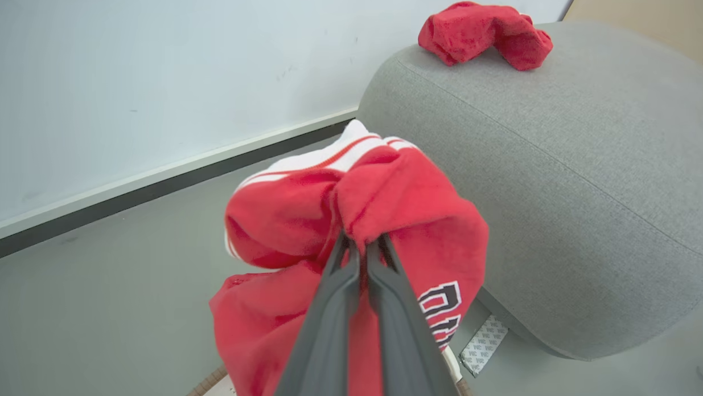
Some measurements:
[INFO] depth gap point (307, 133) vs the grey seat near (562, 162): 17.4 inches
[INFO] distance camera to point (116, 336): 16.2 inches
[INFO] less depth (point (349, 68) vs the red clothing near (413, 213)): The red clothing near (413, 213)
[INFO] distant one of point (653, 52), point (615, 133): Point (653, 52)
